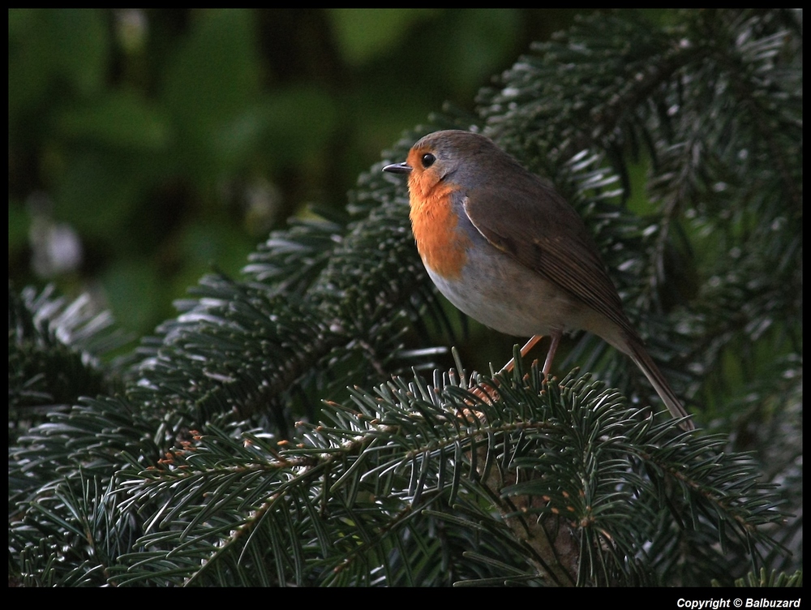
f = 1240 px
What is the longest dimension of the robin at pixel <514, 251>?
approx. 12.8 centimetres
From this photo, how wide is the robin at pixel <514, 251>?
approx. 4.9 centimetres
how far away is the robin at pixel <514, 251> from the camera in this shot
approx. 40.8 centimetres
